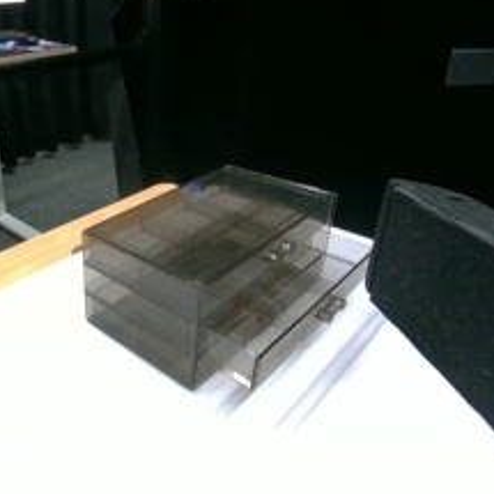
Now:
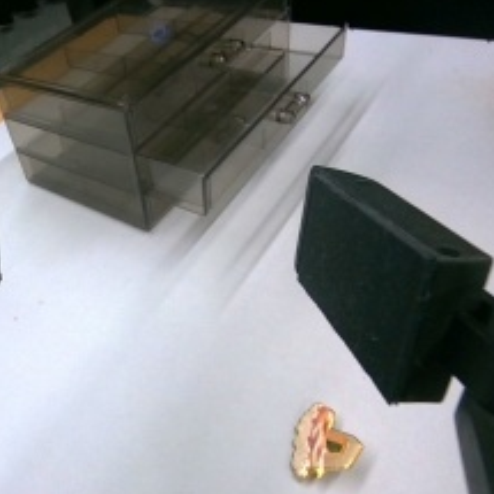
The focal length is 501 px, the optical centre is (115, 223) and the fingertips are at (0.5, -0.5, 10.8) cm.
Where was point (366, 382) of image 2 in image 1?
out of view
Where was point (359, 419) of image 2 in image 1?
out of view
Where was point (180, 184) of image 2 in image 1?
[226, 353]
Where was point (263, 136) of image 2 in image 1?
[304, 329]
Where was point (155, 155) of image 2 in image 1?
[211, 325]
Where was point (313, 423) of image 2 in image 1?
out of view
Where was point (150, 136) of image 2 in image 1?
[212, 310]
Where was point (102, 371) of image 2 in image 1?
out of view
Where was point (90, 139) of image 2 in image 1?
[160, 301]
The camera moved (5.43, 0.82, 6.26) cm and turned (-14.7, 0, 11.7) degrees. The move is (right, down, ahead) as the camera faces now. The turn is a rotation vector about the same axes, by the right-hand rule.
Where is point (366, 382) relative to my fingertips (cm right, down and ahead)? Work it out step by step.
Match in image 1: out of view, so can't triangulate
Estimated depth ≈ 25.7 cm
Right of the camera ≈ 13.0 cm
Down from the camera ≈ 8.3 cm
From the fingertips = (right, down, depth) − fingertips = (13.0, 8.3, 25.7) − (0.5, -0.5, 10.8) = (12.5, 8.8, 14.9) cm
Between the fingers? no
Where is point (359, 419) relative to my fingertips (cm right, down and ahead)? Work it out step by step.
Match in image 1: out of view, so can't triangulate
Estimated depth ≈ 24.5 cm
Right of the camera ≈ 12.1 cm
Down from the camera ≈ 9.7 cm
From the fingertips = (right, down, depth) − fingertips = (12.1, 9.7, 24.5) − (0.5, -0.5, 10.8) = (11.6, 10.2, 13.7) cm
Between the fingers? no
